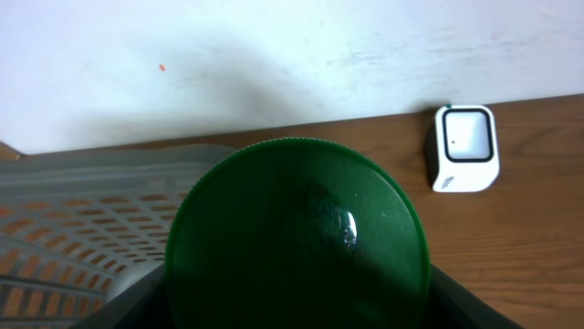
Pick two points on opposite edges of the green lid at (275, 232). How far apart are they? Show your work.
True size ≈ 6.3 cm
Edge pixels: (170, 233), (422, 232)
Apparent size = √((422 - 170)² + (233 - 232)²) = 252 px
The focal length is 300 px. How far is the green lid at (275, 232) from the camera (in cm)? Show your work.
Depth = focal length × true size / apparent size = 300 × 6.3 / 252 = 7.5 cm
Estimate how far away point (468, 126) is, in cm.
46.8
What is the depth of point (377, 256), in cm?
7.4
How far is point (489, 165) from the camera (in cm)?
44.3
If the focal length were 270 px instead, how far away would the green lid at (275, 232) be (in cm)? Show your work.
Depth = focal length × true size / apparent size = 270 × 6.3 / 252 = 6.8 cm
